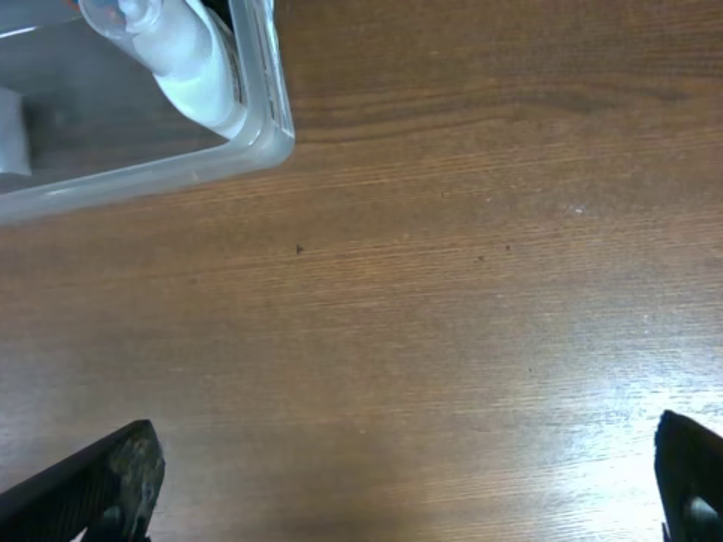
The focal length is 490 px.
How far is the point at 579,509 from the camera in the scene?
31.3 centimetres

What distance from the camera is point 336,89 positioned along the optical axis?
0.306 meters

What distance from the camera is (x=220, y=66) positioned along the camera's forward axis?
0.703 ft

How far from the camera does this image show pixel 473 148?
0.299m

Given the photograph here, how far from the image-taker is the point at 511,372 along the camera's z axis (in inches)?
12.19

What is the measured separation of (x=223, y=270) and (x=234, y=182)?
0.188 feet

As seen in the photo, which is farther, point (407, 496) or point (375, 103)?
point (407, 496)

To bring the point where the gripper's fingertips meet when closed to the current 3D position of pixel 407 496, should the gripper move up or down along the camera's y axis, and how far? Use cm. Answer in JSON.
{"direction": "down", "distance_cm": 11.7}

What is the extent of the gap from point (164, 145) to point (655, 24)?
1.023 feet

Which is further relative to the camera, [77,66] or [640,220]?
[77,66]

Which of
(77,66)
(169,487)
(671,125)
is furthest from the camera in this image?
(169,487)

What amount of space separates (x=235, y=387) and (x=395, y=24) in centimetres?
25.5

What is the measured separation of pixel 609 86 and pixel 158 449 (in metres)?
0.305

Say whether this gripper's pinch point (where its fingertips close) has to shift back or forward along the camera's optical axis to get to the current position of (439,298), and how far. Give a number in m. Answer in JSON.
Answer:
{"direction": "forward", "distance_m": 0.216}

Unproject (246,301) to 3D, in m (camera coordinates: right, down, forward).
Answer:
(-0.075, 0.020, 0.326)

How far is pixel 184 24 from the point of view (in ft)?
0.637

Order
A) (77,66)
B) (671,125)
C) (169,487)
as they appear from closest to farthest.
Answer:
(671,125) → (77,66) → (169,487)

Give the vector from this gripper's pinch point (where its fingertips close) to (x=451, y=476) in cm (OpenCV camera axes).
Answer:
(5.5, 10.2, 22.6)

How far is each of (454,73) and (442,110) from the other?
0.078 ft

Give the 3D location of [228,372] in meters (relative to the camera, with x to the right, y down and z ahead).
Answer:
(-0.089, 0.068, 0.333)

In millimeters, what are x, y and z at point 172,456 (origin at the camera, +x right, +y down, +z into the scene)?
(-130, 128, 344)

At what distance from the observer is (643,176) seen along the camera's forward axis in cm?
28.8

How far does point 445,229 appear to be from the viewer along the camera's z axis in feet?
1.004

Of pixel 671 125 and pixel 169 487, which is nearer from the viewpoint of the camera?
pixel 671 125

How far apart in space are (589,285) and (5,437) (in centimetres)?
41.4

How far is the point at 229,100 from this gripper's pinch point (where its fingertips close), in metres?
0.180

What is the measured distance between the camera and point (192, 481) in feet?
1.128
